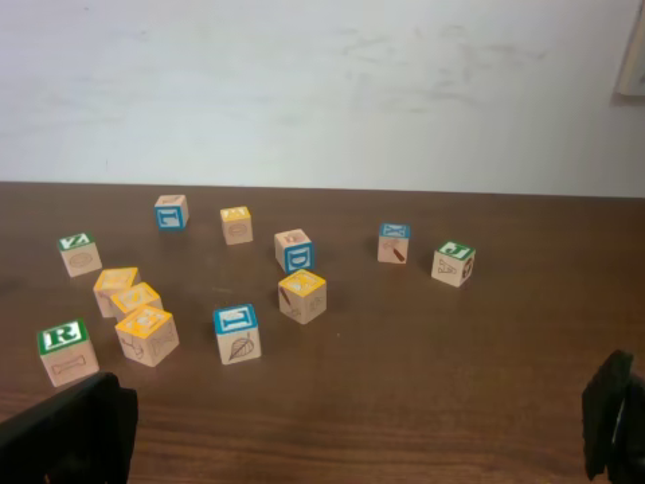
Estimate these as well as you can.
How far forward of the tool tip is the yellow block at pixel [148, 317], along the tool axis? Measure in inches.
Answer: About 8 in along the axis.
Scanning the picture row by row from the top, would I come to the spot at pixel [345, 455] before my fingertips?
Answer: No.
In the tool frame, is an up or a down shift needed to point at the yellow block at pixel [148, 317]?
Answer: Move the gripper down.
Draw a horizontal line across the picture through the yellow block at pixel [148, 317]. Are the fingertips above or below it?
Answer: The fingertips appear below the yellow block at pixel [148, 317] in the picture.
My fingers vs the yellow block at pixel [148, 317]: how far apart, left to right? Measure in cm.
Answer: I'd say 15 cm left.
